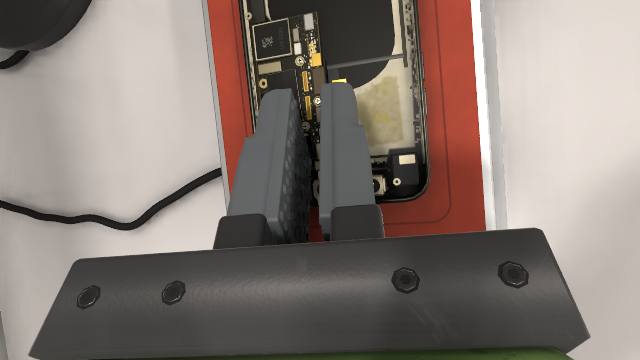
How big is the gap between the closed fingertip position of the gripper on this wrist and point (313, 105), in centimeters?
1.8

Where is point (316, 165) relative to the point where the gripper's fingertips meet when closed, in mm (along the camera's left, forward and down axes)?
(0, 15, 13)

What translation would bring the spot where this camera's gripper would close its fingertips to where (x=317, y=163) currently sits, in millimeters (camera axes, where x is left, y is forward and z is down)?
(-1, 15, 12)

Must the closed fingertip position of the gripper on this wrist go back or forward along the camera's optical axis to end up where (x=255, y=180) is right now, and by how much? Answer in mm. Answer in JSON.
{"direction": "back", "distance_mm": 39}

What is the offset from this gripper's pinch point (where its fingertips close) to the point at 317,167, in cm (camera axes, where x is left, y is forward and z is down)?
(-0.1, 1.5, 1.4)

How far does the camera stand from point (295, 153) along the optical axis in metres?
0.112

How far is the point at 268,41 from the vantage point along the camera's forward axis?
0.146 metres

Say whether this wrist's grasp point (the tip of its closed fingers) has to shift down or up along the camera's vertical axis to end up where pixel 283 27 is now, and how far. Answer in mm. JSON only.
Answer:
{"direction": "up", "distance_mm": 43}

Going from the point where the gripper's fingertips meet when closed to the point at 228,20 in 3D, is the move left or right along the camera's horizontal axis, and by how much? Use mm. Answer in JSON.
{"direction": "left", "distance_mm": 39}

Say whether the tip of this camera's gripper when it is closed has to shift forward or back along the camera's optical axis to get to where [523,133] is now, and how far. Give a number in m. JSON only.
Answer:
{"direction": "forward", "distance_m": 0.067}

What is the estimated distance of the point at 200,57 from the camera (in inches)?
9.70

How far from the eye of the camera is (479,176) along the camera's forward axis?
5.27 inches

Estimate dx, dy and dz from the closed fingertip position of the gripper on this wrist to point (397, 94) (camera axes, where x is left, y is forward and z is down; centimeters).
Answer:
(-3.2, 0.8, -1.4)

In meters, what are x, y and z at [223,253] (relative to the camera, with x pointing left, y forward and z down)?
(0.019, 0.071, 0.015)

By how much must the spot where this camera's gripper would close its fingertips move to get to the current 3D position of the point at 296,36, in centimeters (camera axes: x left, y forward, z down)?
(0.8, 1.3, -3.9)

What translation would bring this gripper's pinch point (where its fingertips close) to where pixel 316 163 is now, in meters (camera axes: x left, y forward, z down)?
(0.000, 0.015, 0.012)

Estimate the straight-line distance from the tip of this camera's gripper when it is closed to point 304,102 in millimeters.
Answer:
21
